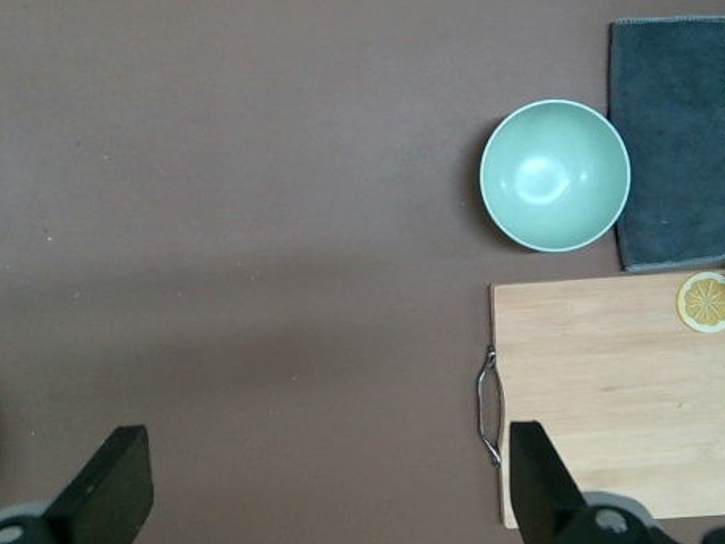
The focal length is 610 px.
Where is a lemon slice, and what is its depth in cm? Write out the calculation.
Pixel: (706, 298)
Endpoints: (708, 272), (708, 331)
Span in pixels = 331 - 272 = 59 px
Real span ≈ 5.6 cm
Depth = focal length · real span / span in pixels = 610 · 5.6 / 59 = 57.9 cm
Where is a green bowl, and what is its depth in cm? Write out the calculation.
Pixel: (555, 168)
Endpoints: (555, 100), (555, 250)
Span in pixels = 250 - 100 = 150 px
Real span ≈ 13.4 cm
Depth = focal length · real span / span in pixels = 610 · 13.4 / 150 = 54.5 cm
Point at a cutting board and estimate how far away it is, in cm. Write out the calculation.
Pixel: (637, 396)
Endpoints: (658, 273), (673, 516)
Span in pixels = √((673 - 658)² + (516 - 273)²) = 243 px
Real span ≈ 23.5 cm
Depth = focal length · real span / span in pixels = 610 · 23.5 / 243 = 59.0 cm
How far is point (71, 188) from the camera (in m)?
0.58
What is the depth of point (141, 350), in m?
0.59
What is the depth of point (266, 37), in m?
0.58
